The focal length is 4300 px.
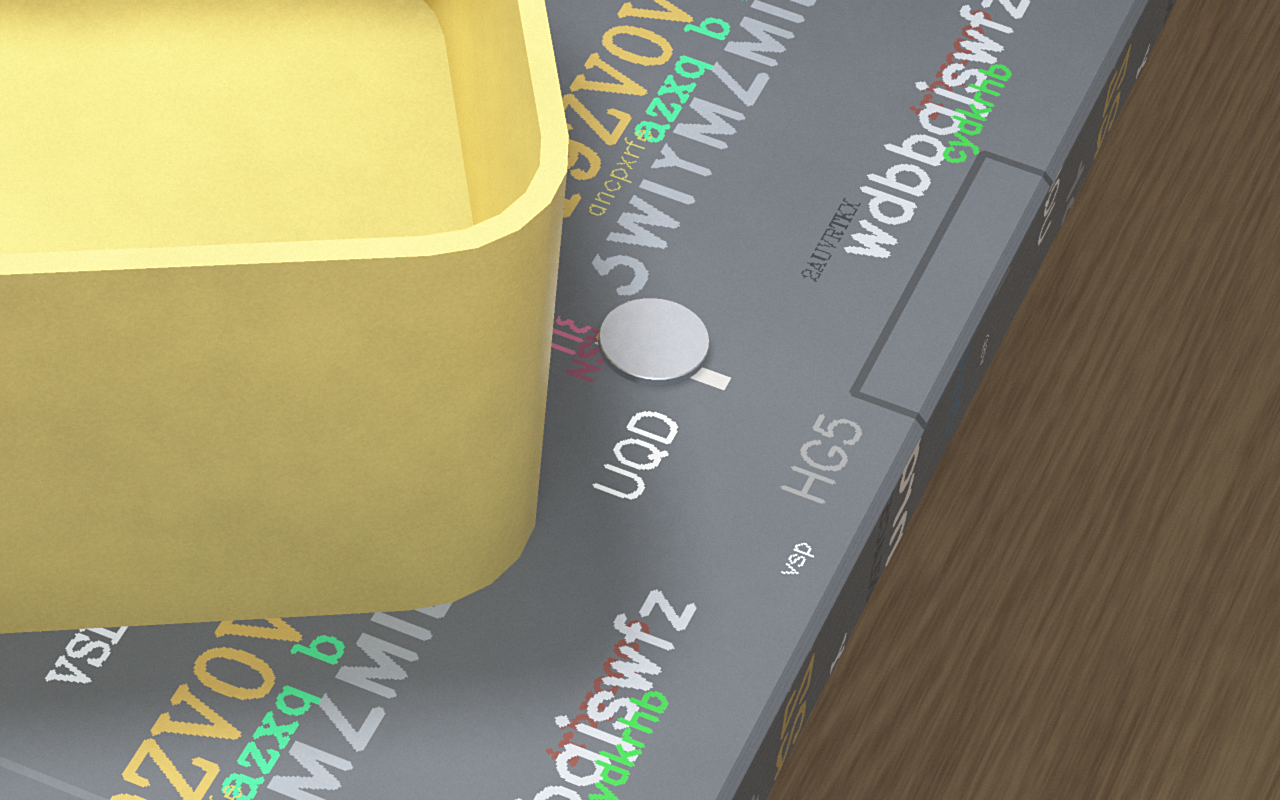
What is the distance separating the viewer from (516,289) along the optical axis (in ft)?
2.186

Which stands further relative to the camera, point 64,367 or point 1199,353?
point 1199,353

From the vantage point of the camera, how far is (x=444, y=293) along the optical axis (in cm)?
65.8

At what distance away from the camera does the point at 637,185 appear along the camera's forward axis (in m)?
0.784

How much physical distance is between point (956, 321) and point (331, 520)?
13.4cm

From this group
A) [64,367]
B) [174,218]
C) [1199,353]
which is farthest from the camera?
[1199,353]

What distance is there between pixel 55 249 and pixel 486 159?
79mm

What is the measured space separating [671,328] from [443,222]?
4.7 centimetres

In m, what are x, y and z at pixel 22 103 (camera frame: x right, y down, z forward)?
(-0.112, -0.054, 0.782)

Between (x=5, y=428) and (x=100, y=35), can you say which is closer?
(x=5, y=428)

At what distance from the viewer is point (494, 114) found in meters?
0.730

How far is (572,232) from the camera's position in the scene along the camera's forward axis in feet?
2.543

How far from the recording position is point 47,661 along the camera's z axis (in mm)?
700

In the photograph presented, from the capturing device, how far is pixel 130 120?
78.1cm

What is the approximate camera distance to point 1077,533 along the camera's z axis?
1572 mm

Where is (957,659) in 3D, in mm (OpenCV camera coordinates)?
(113, 92, 1527)

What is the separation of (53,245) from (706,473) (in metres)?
0.123

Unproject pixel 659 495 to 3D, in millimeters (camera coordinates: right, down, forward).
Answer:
(3, 16, 734)

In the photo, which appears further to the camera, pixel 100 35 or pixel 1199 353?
pixel 1199 353

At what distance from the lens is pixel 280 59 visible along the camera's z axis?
2.609ft

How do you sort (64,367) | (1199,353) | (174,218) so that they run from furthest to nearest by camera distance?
(1199,353)
(174,218)
(64,367)

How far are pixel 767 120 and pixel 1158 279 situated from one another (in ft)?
2.896

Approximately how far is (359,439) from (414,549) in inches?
1.16
